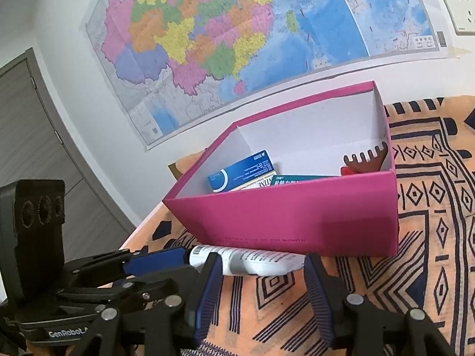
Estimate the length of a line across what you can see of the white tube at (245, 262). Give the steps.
Real size ≈ 1.7 cm
Opposite edges: (245, 275), (247, 249)
Size in the image = √((247 − 245)² + (275 − 249)²) = 26 px
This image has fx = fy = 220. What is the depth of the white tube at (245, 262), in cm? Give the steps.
Distance from the camera = focal length × real size / size in the image = 220 × 1.7 / 26 = 14.4 cm
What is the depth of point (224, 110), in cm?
48.9
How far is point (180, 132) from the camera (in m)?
0.610
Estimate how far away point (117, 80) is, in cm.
56.1
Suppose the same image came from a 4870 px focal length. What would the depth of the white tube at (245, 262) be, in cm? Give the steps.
Distance from the camera = focal length × real size / size in the image = 4870 × 1.7 / 26 = 318.4 cm
